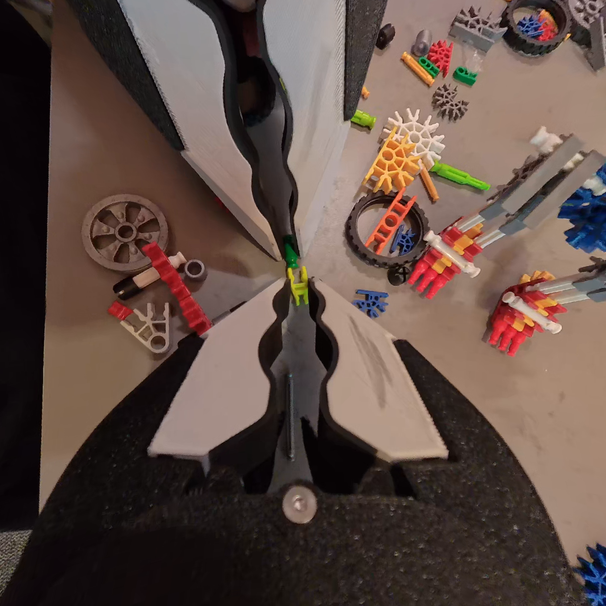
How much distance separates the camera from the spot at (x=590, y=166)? about 0.105m
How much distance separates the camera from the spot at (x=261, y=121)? about 0.170m
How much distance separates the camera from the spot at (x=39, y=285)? about 0.144m
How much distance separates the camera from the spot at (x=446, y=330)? about 0.166m
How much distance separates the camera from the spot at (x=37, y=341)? about 0.141m
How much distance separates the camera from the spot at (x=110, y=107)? about 0.159m
